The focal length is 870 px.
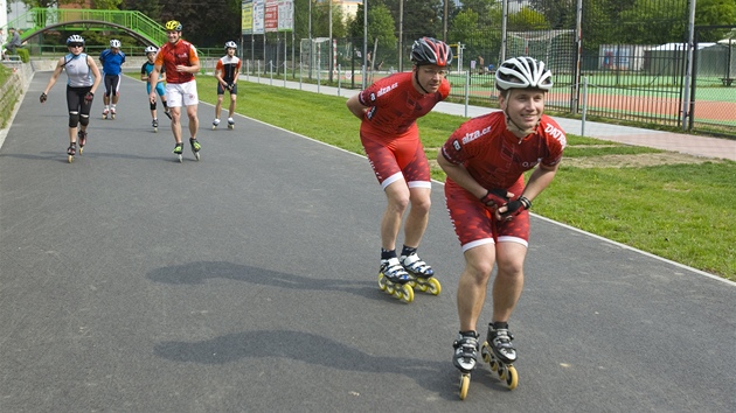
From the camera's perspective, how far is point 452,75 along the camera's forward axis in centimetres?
3631

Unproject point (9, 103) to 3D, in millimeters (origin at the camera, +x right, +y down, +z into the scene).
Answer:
(-10747, -3103, 26109)

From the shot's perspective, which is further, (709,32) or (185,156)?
(709,32)

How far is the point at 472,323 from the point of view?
5051 mm

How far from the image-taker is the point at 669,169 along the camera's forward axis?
14.6m

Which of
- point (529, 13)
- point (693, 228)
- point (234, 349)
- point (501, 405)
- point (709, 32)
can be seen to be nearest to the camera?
point (501, 405)

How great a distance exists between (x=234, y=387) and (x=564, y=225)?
19.4ft

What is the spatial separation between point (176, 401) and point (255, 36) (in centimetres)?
6924

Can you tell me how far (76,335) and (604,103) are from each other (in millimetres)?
22974

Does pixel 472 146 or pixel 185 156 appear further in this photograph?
pixel 185 156

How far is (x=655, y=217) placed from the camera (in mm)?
10391

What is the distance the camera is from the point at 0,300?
21.8 feet

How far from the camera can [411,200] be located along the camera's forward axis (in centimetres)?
701

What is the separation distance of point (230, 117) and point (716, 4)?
5297 cm

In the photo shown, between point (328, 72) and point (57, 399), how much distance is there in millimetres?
44538

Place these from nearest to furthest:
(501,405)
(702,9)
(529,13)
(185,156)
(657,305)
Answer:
(501,405) → (657,305) → (185,156) → (529,13) → (702,9)

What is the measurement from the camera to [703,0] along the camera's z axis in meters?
61.2

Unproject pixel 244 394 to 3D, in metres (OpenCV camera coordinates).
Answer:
(-0.69, 1.05, 4.85)

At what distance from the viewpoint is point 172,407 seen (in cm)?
466

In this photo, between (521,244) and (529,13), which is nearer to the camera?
(521,244)

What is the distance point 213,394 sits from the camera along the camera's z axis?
4844mm

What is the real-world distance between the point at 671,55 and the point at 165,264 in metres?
16.8

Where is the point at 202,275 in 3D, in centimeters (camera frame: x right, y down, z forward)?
(-141, 59, 743)
